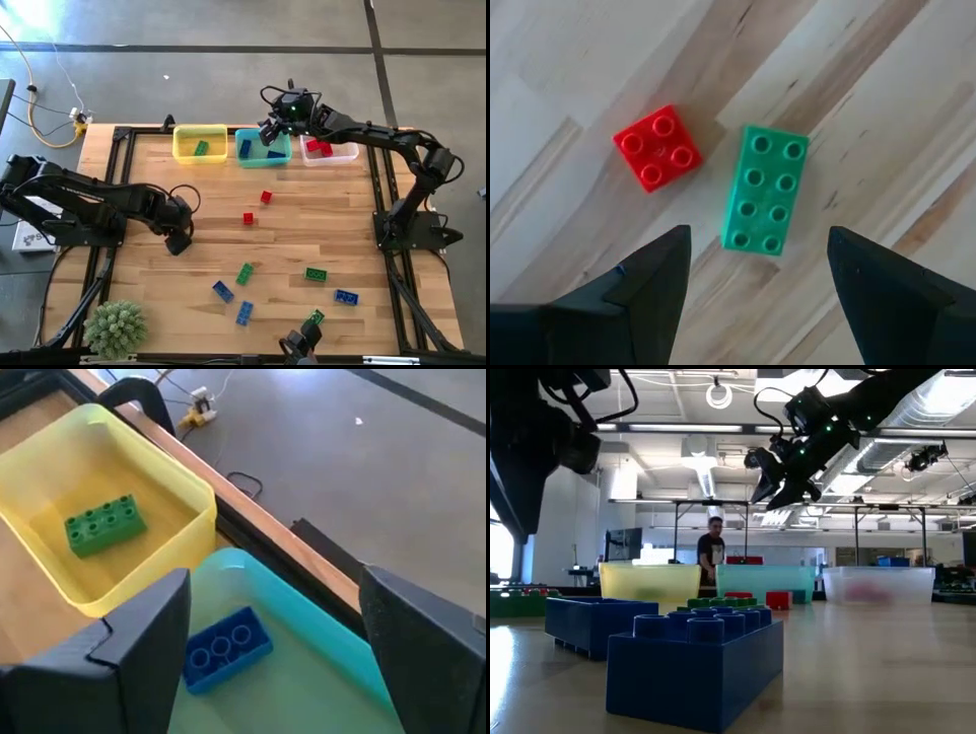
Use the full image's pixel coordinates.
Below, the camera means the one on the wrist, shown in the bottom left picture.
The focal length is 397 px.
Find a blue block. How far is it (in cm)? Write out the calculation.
Location: (225, 649)
Opposite edges: (207, 626), (234, 673)
Span in pixels = √((234 − 207)² + (673 − 626)²) = 54 px
True span ≈ 3.6 cm
Depth = focal length × true span / span in pixels = 397 × 3.6 / 54 = 26.5 cm
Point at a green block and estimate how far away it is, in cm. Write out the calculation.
Location: (104, 524)
Opposite edges: (68, 541), (138, 512)
Span in pixels = √((138 − 68)² + (541 − 512)²) = 76 px
True span ≈ 6.3 cm
Depth = focal length × true span / span in pixels = 397 × 6.3 / 76 = 32.9 cm
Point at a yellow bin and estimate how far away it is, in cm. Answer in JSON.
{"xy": [39, 478], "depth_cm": 38.0}
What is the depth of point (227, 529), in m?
0.341
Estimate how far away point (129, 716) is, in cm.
6.4
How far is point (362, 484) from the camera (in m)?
1.495
